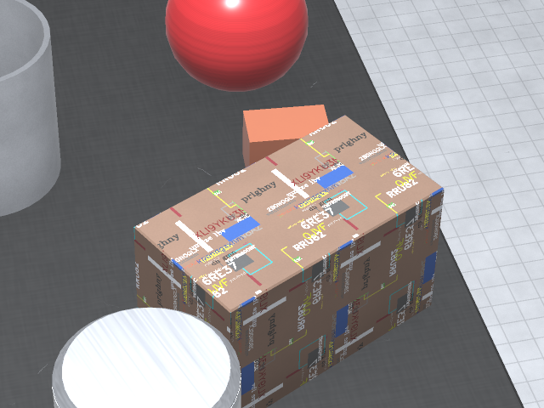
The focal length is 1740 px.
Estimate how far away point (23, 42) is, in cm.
91.6
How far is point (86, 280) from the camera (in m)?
0.872
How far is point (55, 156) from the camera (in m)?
0.918
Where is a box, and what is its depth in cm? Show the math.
Pixel: (298, 256)
Edges: (242, 169), (355, 351)
Size in the image = √((355 − 242)² + (351 − 169)²) = 214 px
Physical size ≈ 10.4 cm
Depth = focal length × physical size / size in the image = 1740 × 10.4 / 214 = 84.6 cm
